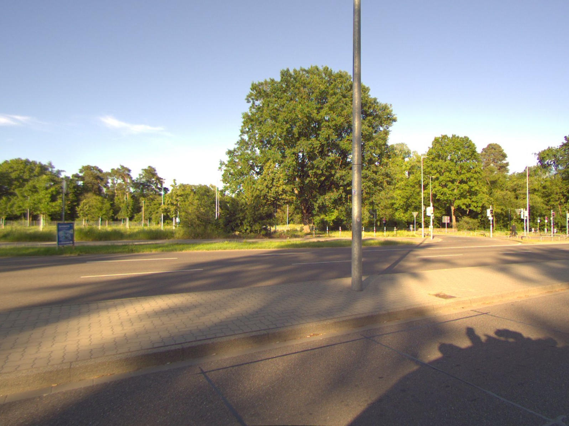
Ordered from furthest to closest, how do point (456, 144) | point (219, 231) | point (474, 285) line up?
point (456, 144)
point (219, 231)
point (474, 285)

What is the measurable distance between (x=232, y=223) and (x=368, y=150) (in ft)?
64.0

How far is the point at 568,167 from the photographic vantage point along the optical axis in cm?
7621

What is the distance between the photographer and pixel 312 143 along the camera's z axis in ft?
124

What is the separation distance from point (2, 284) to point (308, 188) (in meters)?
37.7

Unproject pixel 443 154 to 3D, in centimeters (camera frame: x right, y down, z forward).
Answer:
(3566, -1255, 7801)

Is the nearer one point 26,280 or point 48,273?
point 26,280

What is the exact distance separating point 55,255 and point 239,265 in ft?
25.2

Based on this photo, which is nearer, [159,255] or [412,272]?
[412,272]

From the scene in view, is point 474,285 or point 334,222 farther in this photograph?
point 334,222

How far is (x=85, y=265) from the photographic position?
9.95 metres

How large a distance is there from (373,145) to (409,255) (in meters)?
31.9

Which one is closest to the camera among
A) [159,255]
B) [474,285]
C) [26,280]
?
[474,285]

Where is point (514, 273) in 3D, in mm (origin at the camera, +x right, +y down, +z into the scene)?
(5609, 1429, 8441)

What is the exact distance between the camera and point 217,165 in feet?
149

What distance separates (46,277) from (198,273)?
333 centimetres

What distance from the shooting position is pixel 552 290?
7.31 meters

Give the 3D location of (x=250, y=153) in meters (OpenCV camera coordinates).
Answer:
(-3.97, -6.74, 41.53)

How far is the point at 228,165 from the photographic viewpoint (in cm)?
4139

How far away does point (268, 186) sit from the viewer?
3200cm

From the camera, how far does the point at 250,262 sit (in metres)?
10.8

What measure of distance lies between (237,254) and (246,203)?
560 inches

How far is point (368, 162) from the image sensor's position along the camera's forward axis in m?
39.8
